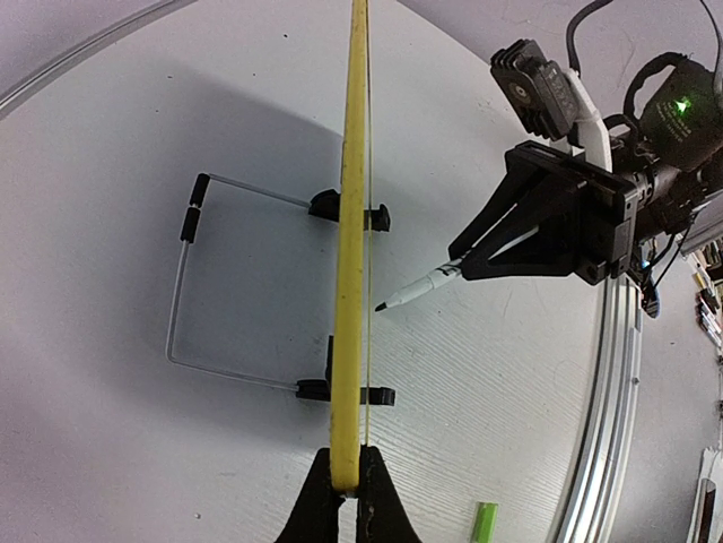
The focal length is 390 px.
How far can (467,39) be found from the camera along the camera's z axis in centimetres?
61.9

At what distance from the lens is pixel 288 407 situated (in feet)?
0.869

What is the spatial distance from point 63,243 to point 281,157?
0.689 ft

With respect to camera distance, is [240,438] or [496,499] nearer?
[240,438]

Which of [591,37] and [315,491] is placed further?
[591,37]

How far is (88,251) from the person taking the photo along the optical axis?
0.816ft

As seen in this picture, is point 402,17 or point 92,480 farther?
point 402,17

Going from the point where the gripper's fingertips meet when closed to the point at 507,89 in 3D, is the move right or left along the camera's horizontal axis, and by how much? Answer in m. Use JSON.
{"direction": "right", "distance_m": 0.087}

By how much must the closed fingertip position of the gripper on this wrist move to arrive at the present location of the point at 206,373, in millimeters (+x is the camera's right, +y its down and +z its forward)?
(-104, 25, 158)

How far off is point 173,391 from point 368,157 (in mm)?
290

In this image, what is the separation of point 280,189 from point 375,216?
0.293 feet

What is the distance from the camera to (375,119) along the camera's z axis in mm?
424

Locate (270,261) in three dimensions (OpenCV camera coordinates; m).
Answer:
(-0.065, -0.002, 0.305)

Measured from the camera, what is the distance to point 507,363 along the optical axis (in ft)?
1.168

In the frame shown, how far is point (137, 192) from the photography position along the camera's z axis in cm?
28.2

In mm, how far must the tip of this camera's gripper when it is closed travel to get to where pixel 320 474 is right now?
19

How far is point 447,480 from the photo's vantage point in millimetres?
284

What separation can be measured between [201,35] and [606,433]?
68.0 cm

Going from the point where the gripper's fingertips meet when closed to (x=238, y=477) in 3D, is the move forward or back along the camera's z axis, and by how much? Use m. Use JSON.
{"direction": "forward", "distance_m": 0.137}

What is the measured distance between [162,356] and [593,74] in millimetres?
778

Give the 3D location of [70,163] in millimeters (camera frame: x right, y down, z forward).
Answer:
(-246, -88, 266)

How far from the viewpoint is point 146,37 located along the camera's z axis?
35.1 centimetres

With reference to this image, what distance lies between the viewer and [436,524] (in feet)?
0.866

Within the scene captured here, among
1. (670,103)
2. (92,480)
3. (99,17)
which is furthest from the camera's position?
(99,17)

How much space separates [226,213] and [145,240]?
0.235ft

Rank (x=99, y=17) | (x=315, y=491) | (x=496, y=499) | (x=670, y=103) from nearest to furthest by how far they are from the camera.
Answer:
(x=315, y=491), (x=670, y=103), (x=496, y=499), (x=99, y=17)

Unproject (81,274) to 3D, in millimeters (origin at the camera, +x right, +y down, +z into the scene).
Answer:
(-203, 7, 240)
